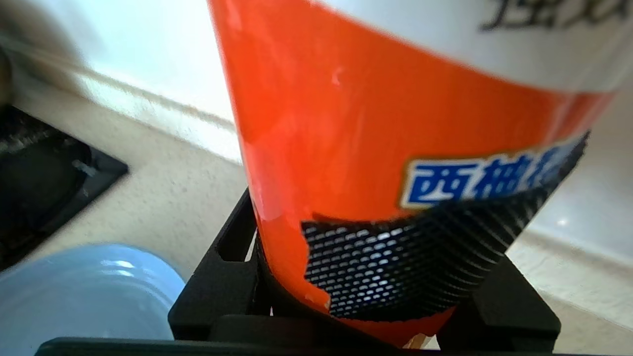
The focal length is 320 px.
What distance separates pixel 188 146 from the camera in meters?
0.351

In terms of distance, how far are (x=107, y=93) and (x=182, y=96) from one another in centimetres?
13.2

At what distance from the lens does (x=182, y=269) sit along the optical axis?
0.834 ft

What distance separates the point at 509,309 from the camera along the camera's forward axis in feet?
0.239

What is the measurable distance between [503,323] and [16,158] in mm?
461

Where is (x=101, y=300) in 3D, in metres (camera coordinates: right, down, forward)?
(-0.157, 0.087, 0.233)

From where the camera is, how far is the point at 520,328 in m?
0.069

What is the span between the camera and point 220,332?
0.210 ft

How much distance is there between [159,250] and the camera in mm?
265

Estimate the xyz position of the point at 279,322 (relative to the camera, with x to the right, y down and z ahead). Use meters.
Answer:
(-0.008, 0.029, 0.066)

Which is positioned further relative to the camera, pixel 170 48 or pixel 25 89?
pixel 25 89

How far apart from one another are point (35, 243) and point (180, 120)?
163mm

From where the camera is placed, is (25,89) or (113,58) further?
(25,89)

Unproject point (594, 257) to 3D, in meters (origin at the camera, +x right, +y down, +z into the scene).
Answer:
(0.169, 0.047, 0.196)

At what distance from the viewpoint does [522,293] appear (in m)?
0.077

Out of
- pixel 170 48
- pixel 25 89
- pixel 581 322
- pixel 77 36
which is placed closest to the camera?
pixel 581 322

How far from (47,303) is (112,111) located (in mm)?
258

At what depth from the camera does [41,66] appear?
43.0 centimetres

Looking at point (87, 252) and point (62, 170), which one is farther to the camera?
point (62, 170)

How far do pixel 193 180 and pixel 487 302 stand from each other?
0.962 feet

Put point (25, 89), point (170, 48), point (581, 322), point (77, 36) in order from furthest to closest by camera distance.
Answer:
point (25, 89) → point (77, 36) → point (170, 48) → point (581, 322)

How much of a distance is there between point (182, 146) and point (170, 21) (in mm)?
135

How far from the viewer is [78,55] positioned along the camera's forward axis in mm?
377
